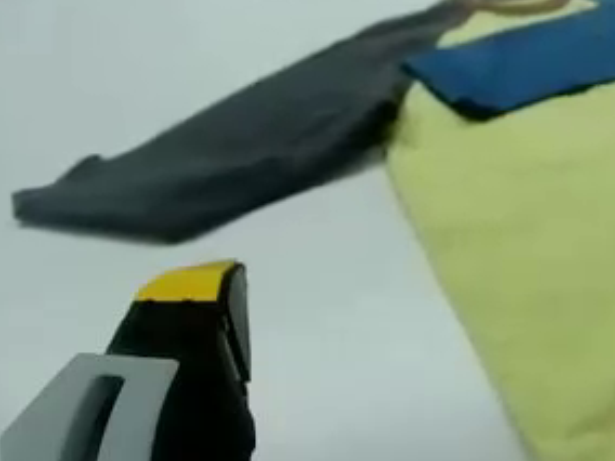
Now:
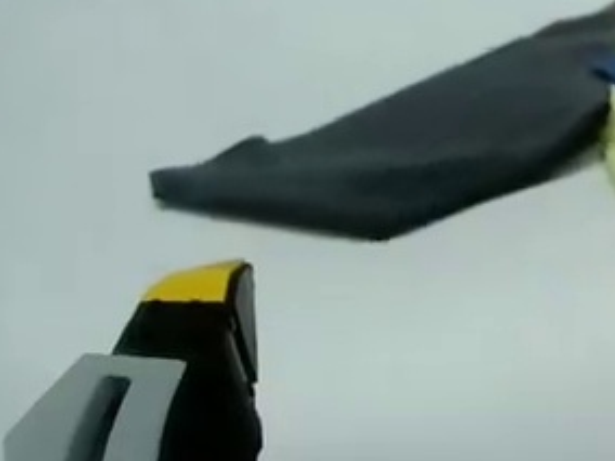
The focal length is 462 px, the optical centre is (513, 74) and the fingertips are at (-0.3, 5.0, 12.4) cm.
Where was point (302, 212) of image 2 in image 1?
[127, 221]
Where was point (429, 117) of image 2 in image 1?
[236, 126]
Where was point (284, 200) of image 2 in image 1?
[114, 210]
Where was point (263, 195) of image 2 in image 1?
[98, 207]
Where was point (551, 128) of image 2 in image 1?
[332, 130]
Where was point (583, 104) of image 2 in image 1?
[368, 104]
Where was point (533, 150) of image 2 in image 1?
[310, 152]
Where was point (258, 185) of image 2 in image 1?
[93, 199]
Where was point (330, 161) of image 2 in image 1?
[150, 173]
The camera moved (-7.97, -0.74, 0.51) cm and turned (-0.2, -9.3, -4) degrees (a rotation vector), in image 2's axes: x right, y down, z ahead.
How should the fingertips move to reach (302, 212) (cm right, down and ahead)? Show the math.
Same point in image 1: (127, 221)
Lens distortion: too large to triangulate
Depth ≈ 22.1 cm
Right of the camera ≈ -11.3 cm
Down from the camera ≈ 7.4 cm
From the fingertips = (right, down, depth) − fingertips = (-11.3, 7.4, 22.1) − (-0.3, 5.0, 12.4) = (-11.0, 2.4, 9.7) cm
Is that point where the fingertips would close? no
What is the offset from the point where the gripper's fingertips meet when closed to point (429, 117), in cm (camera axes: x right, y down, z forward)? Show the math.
Same point in image 1: (236, 126)
Lens distortion: too large to triangulate
Depth ≈ 29.9 cm
Right of the camera = (x − centre x) × depth ÷ focal length = (429 − 513) × 29.9 ÷ 462 = -5.4 cm
Down from the camera = (y − centre y) × depth ÷ focal length = (117 − 74) × 29.9 ÷ 462 = 2.8 cm
From the fingertips = (right, down, depth) − fingertips = (-5.4, 2.8, 29.9) − (-0.3, 5.0, 12.4) = (-5.1, -2.2, 17.5) cm
Is that point where the fingertips would close? no
